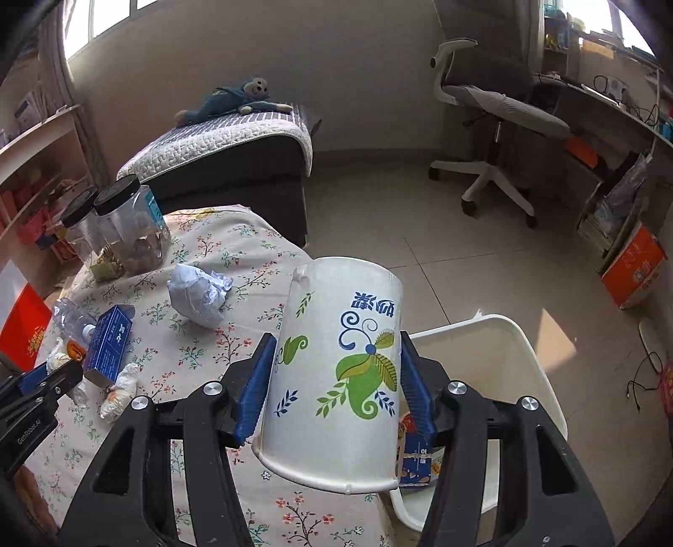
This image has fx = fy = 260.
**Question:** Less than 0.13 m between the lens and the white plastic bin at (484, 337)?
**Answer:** no

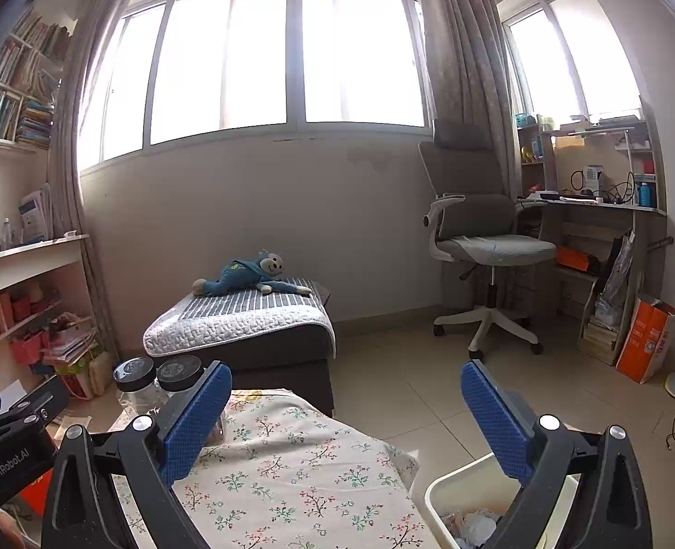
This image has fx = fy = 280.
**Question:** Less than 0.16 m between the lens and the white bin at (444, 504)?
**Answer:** no

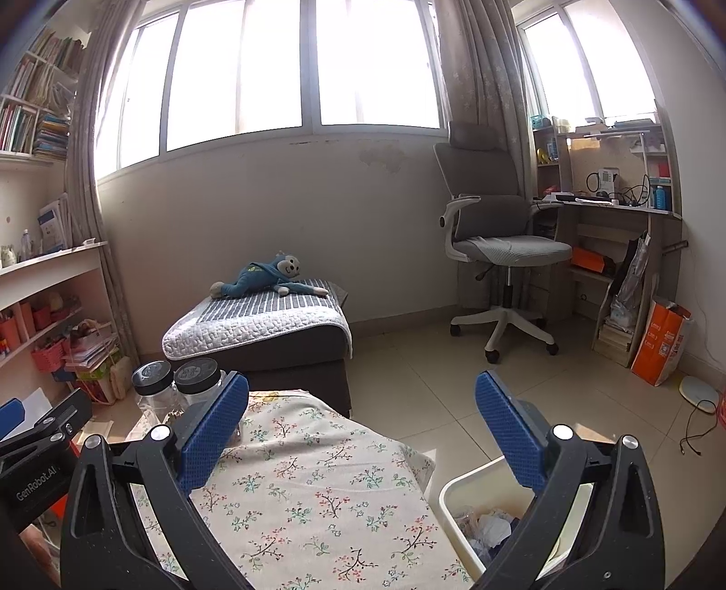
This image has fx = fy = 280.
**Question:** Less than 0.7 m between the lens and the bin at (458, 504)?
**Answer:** yes

